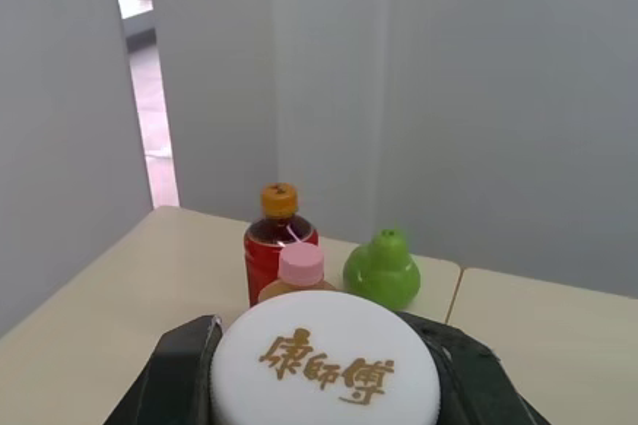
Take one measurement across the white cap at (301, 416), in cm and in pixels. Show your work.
True span ≈ 2.8 cm
Endpoints: (213, 416), (435, 416)
Span in the image = 435 − 213 = 222 px
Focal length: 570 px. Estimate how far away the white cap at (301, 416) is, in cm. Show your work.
Depth = focal length × true span ÷ span in the image = 570 × 2.8 ÷ 222 = 7.2 cm
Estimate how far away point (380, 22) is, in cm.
99.0
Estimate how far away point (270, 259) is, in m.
0.454
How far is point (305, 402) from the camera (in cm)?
7.1
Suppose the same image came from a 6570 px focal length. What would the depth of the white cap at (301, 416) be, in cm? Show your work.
Depth = focal length × true span ÷ span in the image = 6570 × 2.8 ÷ 222 = 82.9 cm
